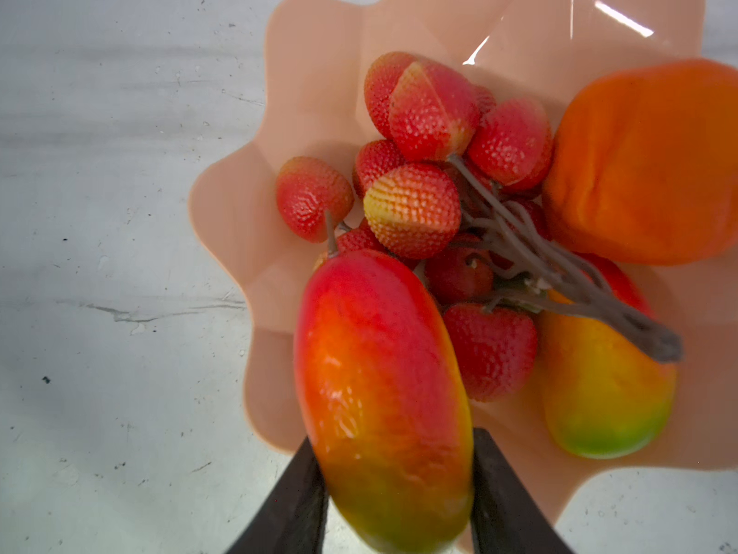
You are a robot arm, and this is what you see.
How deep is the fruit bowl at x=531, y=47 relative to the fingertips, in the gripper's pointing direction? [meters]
Around 0.14 meters.

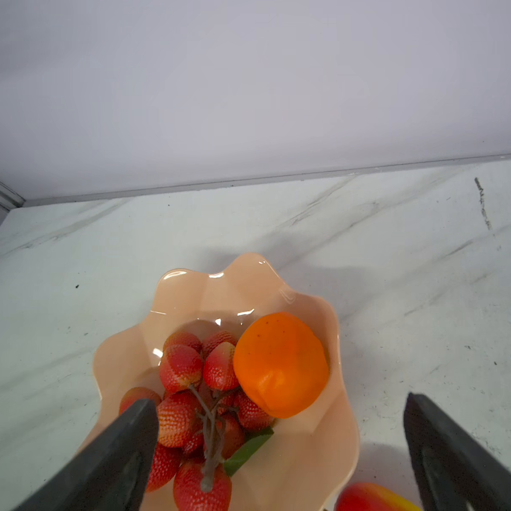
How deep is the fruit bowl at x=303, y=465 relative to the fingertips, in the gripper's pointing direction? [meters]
Around 0.07 meters.

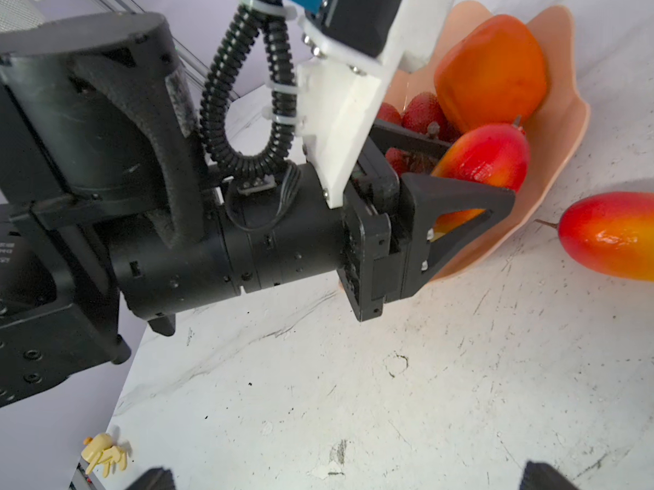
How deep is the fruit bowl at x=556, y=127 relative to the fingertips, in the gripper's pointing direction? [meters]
Around 0.20 meters.

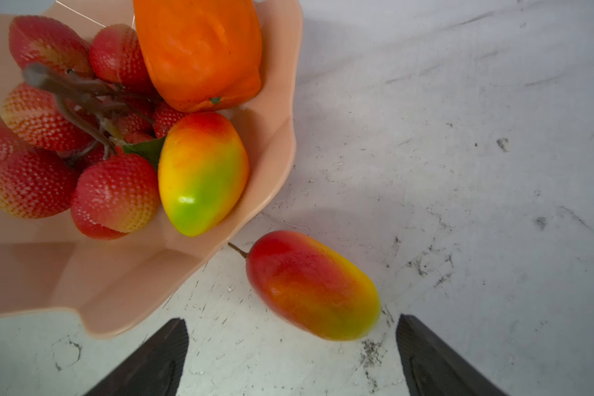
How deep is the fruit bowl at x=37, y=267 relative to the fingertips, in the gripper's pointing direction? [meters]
Around 0.05 meters.

